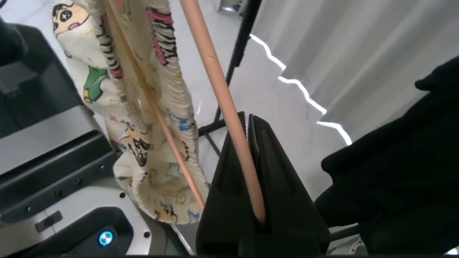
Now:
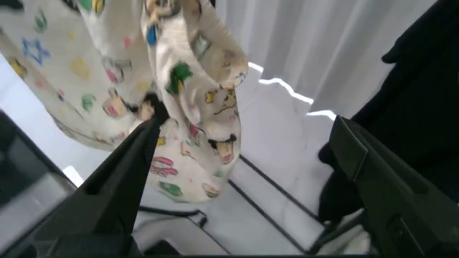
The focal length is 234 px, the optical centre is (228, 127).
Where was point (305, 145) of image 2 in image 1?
[307, 152]
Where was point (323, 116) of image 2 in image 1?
[332, 128]
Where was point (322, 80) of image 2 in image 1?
[341, 93]
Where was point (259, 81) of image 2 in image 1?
[278, 78]
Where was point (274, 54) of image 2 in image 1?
[301, 55]
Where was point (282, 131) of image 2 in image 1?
[289, 132]
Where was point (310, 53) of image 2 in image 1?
[337, 63]
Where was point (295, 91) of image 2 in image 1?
[310, 97]
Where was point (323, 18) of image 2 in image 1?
[361, 31]
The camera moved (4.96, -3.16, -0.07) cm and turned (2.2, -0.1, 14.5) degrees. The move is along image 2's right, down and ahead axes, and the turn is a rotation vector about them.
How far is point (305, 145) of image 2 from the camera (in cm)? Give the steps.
Same point in image 1: (307, 152)
Lens distortion: small
Without the rotation = (307, 152) rotated by (-2.2, 0.1, -14.5) degrees = (313, 140)
Parallax in x = 313 - 305 = 8 px, too small to triangulate
Estimated depth ≈ 138.6 cm
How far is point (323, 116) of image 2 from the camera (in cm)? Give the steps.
Same point in image 1: (332, 128)
Lens distortion: small
Without the rotation = (332, 128) rotated by (-2.2, 0.1, -14.5) degrees = (330, 111)
Parallax in x = 330 - 323 = 7 px, too small to triangulate
Estimated depth ≈ 152.2 cm
